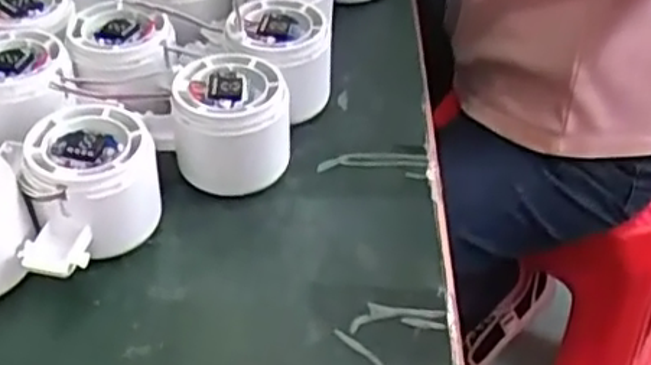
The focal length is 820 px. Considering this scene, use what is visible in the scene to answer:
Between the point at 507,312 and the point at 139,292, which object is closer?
the point at 139,292

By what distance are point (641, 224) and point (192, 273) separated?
1.999 feet

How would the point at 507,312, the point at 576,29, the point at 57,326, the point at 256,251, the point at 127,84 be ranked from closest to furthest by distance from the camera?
the point at 57,326 < the point at 256,251 < the point at 127,84 < the point at 576,29 < the point at 507,312

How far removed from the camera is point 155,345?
347mm

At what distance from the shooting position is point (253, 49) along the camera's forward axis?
432 mm

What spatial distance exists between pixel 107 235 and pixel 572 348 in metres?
0.686

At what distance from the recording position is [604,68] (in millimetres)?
726

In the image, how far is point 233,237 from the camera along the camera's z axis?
39.6 centimetres

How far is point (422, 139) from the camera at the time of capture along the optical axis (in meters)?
0.465

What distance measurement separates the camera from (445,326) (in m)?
0.358

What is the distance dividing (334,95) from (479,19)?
36.7 centimetres

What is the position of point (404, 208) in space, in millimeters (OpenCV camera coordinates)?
(40, 13, 415)

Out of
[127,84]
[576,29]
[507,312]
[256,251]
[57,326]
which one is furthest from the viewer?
[507,312]

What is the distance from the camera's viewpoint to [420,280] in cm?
37.5

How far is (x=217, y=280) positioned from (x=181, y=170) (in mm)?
72

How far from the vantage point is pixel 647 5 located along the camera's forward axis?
679 mm

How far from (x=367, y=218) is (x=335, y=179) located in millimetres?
34

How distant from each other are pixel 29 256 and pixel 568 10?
56.2cm

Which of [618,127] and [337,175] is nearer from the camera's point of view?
[337,175]

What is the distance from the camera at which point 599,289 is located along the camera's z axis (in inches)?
33.58

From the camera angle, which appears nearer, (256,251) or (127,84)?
(256,251)

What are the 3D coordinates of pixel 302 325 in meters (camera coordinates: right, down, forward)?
(-0.010, 0.063, 0.358)

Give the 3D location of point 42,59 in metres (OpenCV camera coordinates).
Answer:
(-0.146, -0.063, 0.421)
